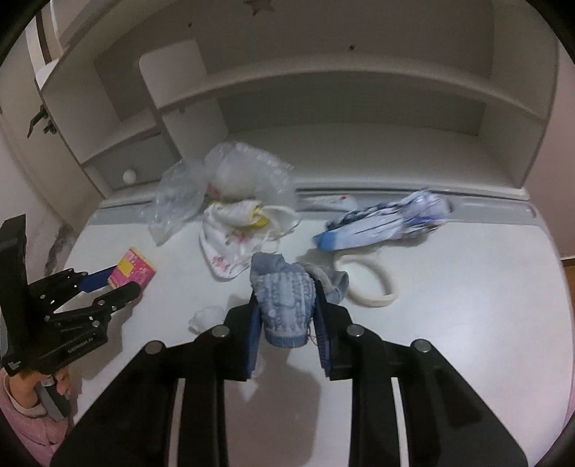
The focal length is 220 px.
* **camera range gap the point at column 372, row 161 over the point at column 239, row 356:** 197 mm.
* **camera range to the point at column 422, row 351:** 62 mm.
* **camera-to-point at column 364, row 176 distance:** 249 mm.
* **the point at column 349, row 138 camera distance:** 303 mm.
* **distance camera to the point at column 167, row 67:** 193 mm.
* **the point at column 379, row 374 distance from viewpoint:** 55 mm.
